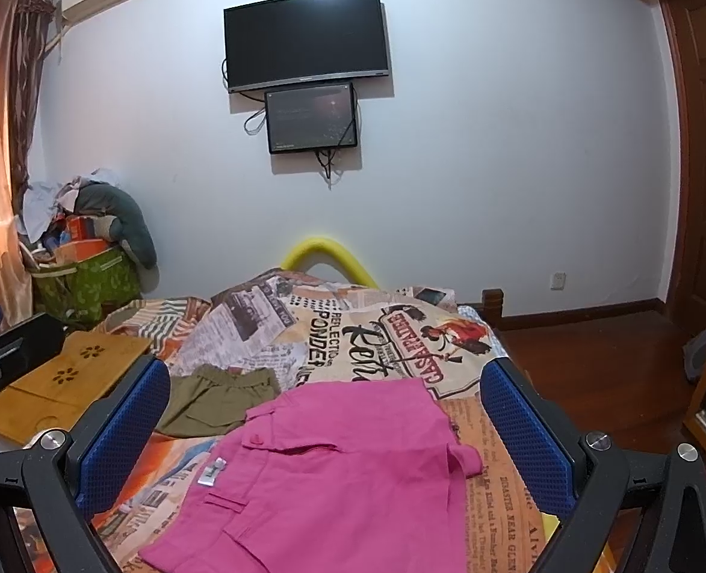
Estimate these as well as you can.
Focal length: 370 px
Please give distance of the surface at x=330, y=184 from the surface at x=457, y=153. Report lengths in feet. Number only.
2
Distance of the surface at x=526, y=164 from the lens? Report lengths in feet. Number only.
5
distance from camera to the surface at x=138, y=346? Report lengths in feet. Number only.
3
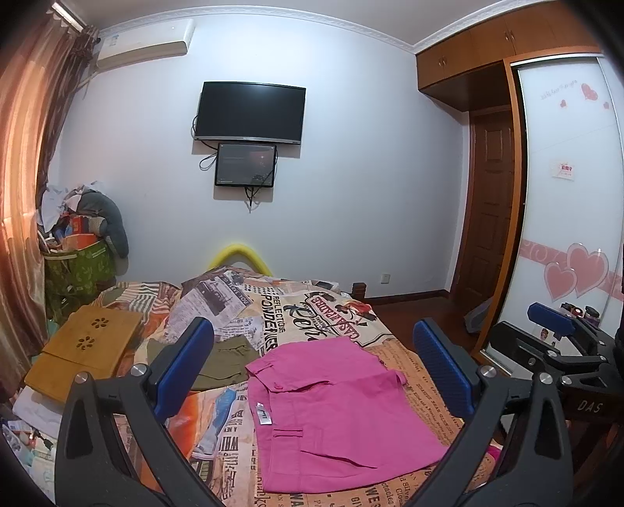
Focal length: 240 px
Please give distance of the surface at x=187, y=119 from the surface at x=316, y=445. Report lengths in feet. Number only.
6
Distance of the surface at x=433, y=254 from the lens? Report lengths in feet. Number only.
7
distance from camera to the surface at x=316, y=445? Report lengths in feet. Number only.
1
